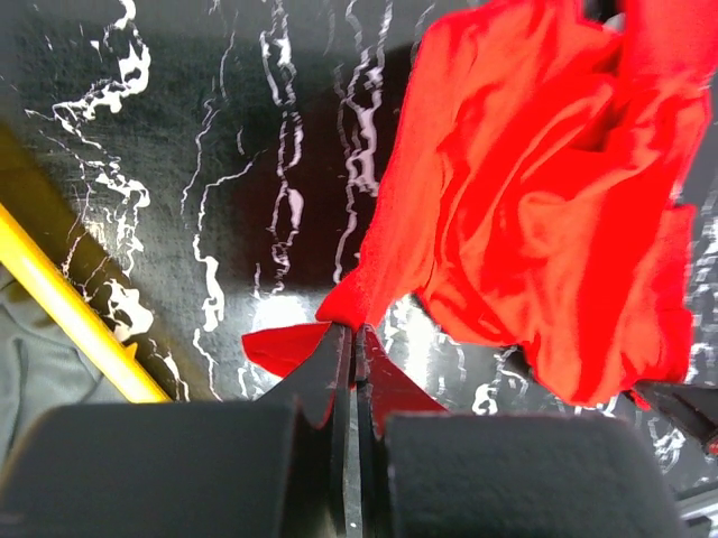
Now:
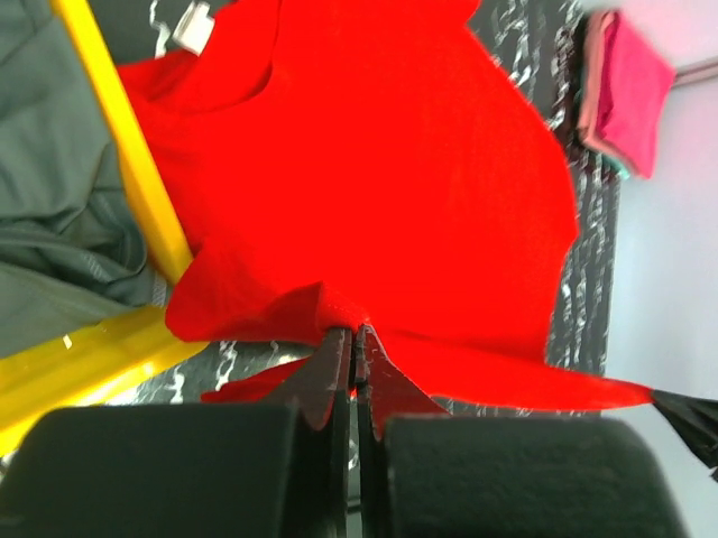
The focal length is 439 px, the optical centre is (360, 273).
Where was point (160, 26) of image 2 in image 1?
[207, 259]
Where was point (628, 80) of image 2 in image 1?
out of view
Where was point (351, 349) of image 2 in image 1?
on the gripper
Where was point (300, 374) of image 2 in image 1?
on the gripper
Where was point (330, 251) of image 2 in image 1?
hidden
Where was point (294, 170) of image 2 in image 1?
hidden
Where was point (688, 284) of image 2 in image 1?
out of view
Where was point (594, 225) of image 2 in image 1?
out of view
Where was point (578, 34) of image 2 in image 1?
out of view
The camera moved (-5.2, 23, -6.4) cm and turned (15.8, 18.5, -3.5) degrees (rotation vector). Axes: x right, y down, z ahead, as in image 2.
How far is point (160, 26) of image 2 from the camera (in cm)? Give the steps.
Same point in image 1: (207, 259)
Lens distortion: small
Corrected for the turn = (207, 259) rotated by (-15.8, -18.5, 3.5) degrees = (9, 376)
Parallax in y = 376 - 26 = 350 px
Pixels from centre = 376 - 273 = 103 px
Depth = (focal length * move down - pixels from centre * move ahead) / parallax = (439 * 23 - 103 * (-6.4)) / 350 = (10097 - (-659.2)) / 350 = 10756.2 / 350 = 30.7 cm
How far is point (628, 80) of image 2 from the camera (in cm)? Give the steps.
Same point in image 1: out of view, so can't triangulate
Depth by eye: about 72.1 cm
